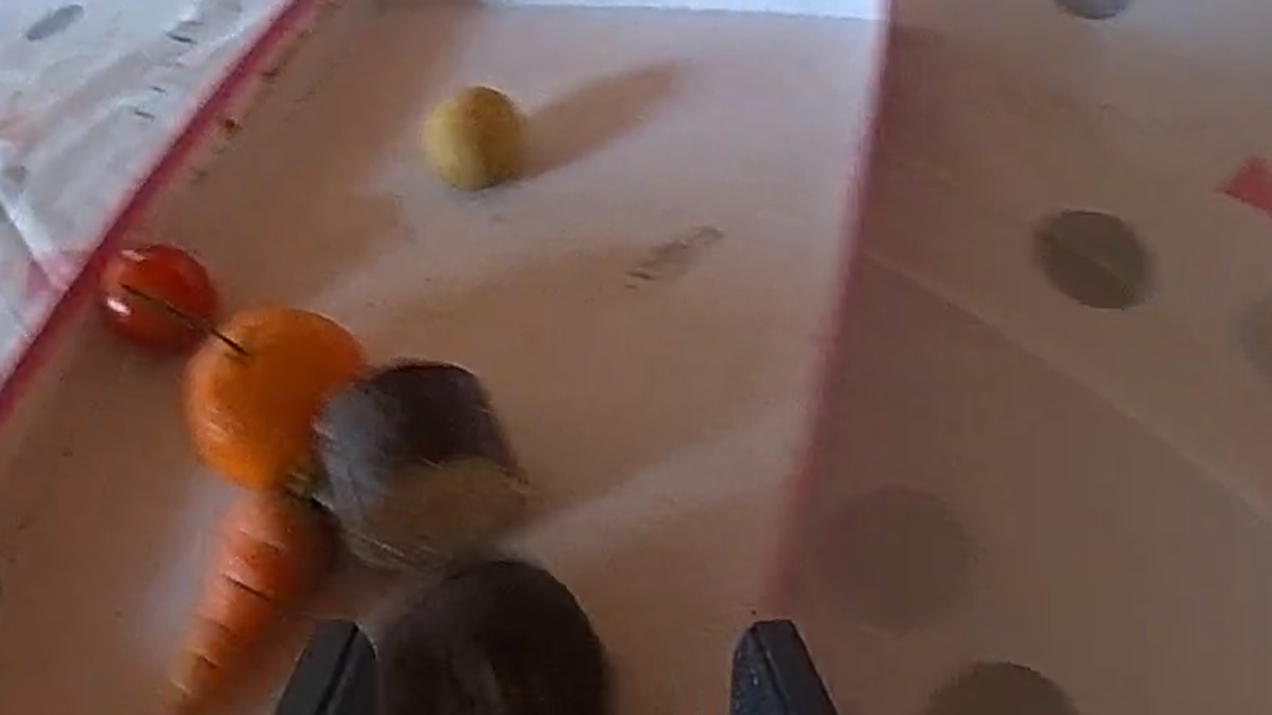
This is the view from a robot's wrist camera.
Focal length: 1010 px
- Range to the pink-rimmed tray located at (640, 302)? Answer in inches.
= 9.2
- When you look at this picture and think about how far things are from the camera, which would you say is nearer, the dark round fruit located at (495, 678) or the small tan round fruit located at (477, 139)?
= dark round fruit
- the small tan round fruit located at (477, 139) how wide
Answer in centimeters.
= 2.7
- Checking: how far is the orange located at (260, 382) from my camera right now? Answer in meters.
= 0.200
